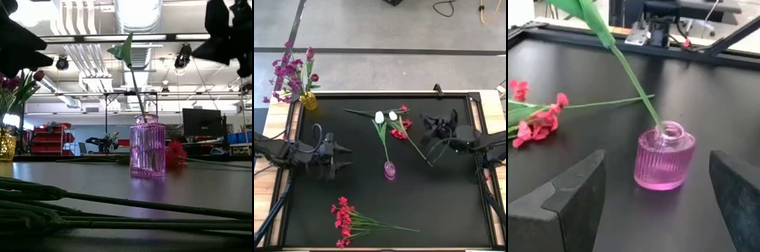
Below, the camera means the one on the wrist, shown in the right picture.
Relative to my fingers, the ribbed pink vase seen at <664, 159> is on my right.
